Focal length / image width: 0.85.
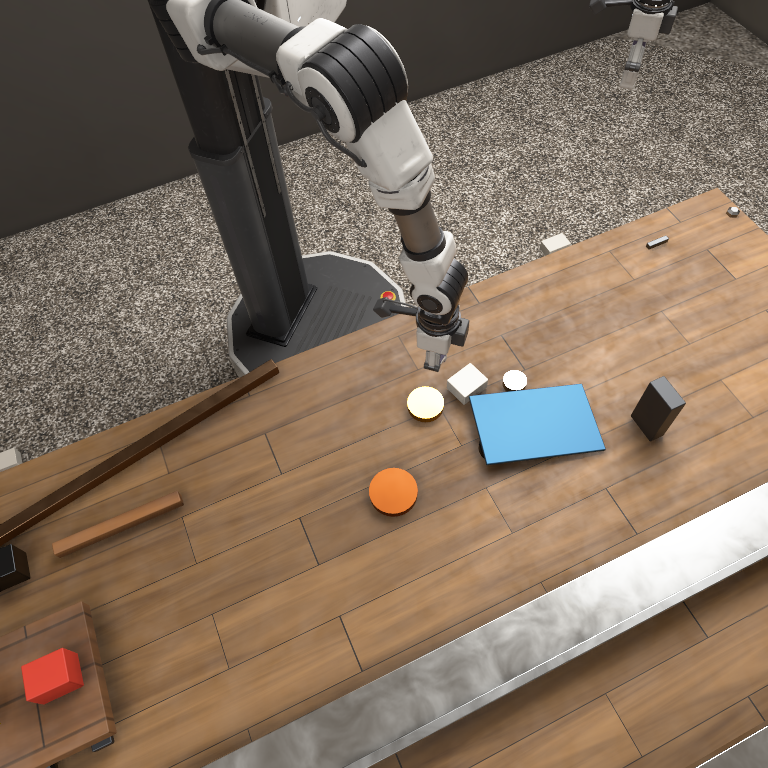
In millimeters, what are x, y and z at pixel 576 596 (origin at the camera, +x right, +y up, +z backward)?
(292, -322, -1004)

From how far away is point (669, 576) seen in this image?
101.3 centimetres

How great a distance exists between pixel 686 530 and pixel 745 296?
56.3cm

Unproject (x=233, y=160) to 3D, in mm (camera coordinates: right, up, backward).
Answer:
(-319, 474, -1405)

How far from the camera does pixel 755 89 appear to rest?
112.83 inches

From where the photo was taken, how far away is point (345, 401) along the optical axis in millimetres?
1255

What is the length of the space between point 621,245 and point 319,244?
134.5 cm

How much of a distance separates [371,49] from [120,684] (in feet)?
3.14

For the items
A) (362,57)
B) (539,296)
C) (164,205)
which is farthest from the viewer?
(164,205)

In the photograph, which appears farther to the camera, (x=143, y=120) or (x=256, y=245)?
(x=143, y=120)

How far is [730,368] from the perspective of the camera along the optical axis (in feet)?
4.12

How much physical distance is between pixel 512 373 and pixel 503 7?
2.16 m

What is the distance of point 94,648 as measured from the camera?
100.3 centimetres

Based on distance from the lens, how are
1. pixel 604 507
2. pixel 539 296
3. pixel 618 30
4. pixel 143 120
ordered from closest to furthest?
pixel 604 507 → pixel 539 296 → pixel 143 120 → pixel 618 30

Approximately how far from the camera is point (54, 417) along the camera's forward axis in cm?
217.1

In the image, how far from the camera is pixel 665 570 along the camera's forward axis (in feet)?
3.34

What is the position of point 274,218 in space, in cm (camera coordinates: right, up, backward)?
(-27.6, 41.7, -166.8)

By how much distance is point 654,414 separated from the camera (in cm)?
113.5

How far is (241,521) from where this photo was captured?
44.95 inches

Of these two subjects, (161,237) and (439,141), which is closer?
(161,237)

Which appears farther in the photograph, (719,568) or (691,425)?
(691,425)

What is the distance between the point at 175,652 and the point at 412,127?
846mm

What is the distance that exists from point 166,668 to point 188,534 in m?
0.21
